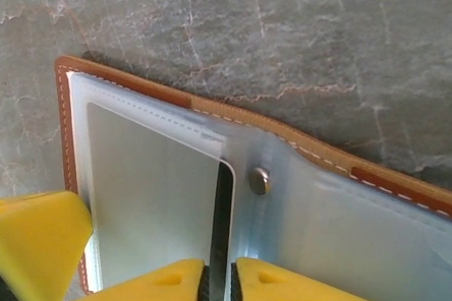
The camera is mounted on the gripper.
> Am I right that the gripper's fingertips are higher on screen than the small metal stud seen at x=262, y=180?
no
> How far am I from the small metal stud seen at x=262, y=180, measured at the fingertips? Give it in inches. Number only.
1.1
